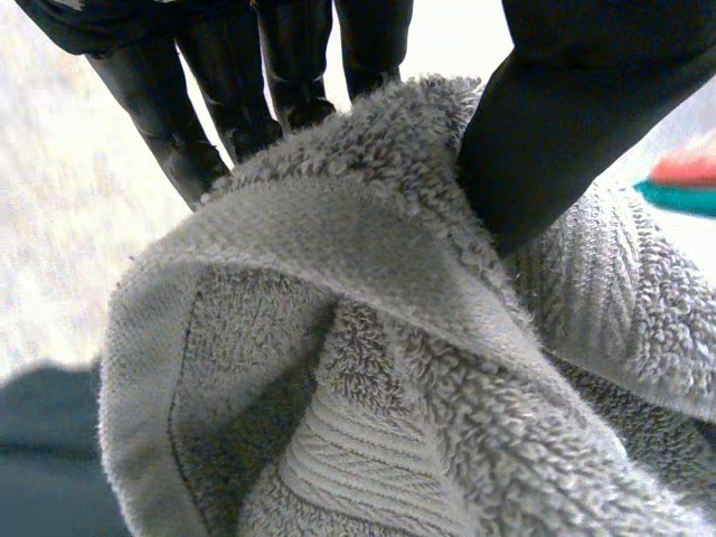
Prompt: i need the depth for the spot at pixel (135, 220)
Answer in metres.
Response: I'd estimate 0.661 m.

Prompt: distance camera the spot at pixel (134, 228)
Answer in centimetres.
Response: Its depth is about 66.4 cm.

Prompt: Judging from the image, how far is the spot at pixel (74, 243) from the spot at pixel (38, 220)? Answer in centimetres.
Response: About 5.2 cm, straight-line.

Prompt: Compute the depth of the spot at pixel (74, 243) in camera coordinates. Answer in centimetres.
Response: It's 63.5 cm away.

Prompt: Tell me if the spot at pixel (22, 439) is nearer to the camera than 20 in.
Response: yes

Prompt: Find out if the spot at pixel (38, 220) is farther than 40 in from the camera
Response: no

